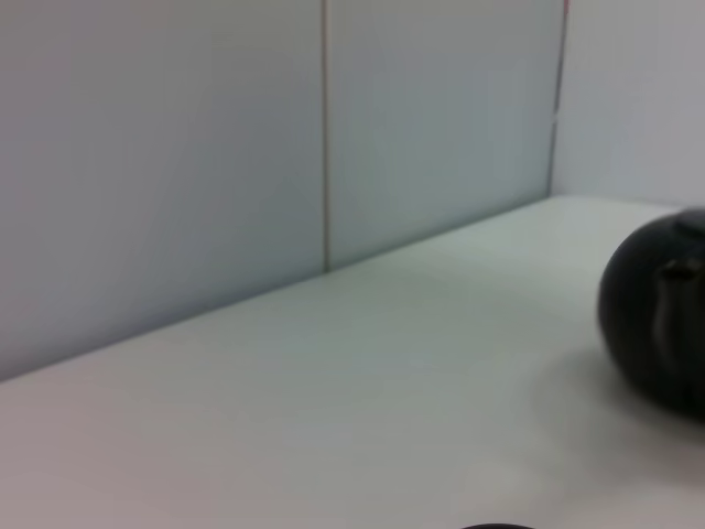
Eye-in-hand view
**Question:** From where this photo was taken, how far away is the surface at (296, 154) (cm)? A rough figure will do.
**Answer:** 51

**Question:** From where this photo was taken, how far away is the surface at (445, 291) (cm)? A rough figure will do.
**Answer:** 51

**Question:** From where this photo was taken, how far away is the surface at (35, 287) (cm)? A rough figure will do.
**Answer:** 39

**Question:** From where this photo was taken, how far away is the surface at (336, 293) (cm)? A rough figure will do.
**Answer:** 51

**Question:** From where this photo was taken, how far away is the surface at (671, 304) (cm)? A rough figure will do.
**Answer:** 26

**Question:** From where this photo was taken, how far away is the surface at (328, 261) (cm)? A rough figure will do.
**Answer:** 56

